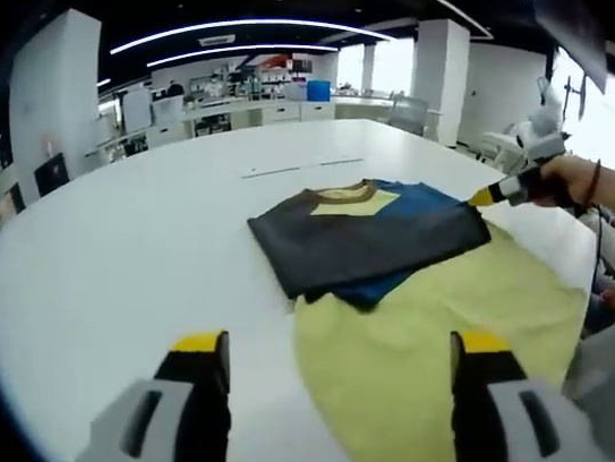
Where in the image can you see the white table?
(125, 240)

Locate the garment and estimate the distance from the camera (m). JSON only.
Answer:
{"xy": [362, 240], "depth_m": 0.284}

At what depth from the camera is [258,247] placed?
0.289 m

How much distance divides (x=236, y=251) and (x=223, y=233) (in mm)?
48

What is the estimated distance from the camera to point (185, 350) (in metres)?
0.082

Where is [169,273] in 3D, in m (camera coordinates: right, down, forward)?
(-0.168, 0.049, 0.250)

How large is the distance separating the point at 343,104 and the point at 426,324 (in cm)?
281.4

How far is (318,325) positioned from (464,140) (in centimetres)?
519.9

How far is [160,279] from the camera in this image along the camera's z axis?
0.791 ft

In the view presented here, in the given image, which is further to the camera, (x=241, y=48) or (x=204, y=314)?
(x=241, y=48)

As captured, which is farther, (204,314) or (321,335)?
(204,314)

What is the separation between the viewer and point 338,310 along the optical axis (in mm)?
202

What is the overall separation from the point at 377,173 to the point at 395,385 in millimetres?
431

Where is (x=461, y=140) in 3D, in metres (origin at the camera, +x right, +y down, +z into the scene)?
(3.102, -1.898, 3.912)

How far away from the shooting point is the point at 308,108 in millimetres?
2291

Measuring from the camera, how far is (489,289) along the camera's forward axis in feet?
0.677

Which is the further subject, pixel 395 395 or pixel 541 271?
pixel 541 271

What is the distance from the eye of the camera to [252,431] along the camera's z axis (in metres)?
0.117

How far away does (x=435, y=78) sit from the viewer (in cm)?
309.0
